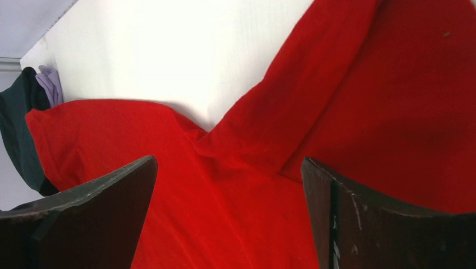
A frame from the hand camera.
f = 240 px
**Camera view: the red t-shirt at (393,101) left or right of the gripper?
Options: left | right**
right

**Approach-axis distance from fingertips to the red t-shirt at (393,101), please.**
0.5 inches.

